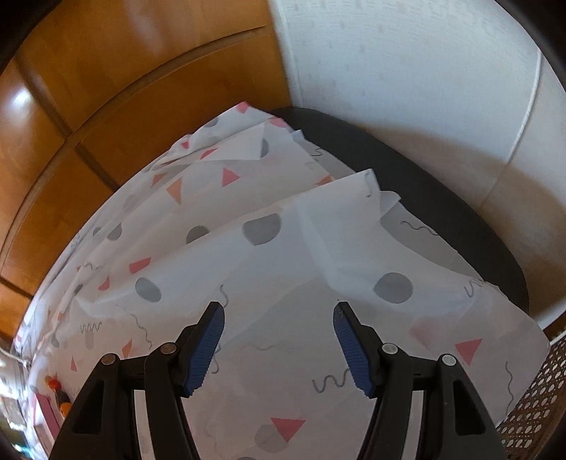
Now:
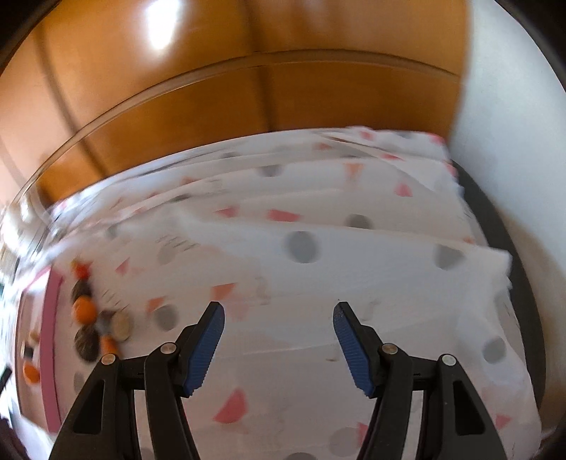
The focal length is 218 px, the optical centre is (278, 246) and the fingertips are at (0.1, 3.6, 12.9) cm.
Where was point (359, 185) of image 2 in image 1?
[185, 199]
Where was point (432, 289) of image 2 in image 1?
[270, 266]
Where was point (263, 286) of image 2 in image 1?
[146, 333]
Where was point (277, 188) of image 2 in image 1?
[126, 244]
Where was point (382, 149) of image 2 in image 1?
[202, 148]
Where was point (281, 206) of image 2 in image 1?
[134, 257]
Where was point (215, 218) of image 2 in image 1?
[98, 295]
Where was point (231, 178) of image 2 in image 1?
[95, 256]
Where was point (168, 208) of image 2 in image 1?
[75, 302]
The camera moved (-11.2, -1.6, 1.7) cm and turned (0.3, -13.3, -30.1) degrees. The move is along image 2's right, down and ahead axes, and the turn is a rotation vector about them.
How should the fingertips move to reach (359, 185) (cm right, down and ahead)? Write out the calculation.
Match in image 1: (185, 199)
Lens distortion: too large to triangulate
Estimated depth ≈ 25.0 cm
Right of the camera ≈ 10.2 cm
Down from the camera ≈ -7.6 cm
Offset = (right, down, depth) - fingertips = (10.2, -7.6, 25.0) - (0.1, 3.6, 12.9) = (10.1, -11.2, 12.1) cm
Is that point where the fingertips would close? no
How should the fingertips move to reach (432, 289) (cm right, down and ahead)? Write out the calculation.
Match in image 1: (270, 266)
Lens distortion: too large to triangulate
Estimated depth ≈ 15.7 cm
Right of the camera ≈ 13.8 cm
Down from the camera ≈ 3.9 cm
Offset = (right, down, depth) - fingertips = (13.8, 3.9, 15.7) - (0.1, 3.6, 12.9) = (13.7, 0.3, 2.8) cm
Is that point where the fingertips would close? no
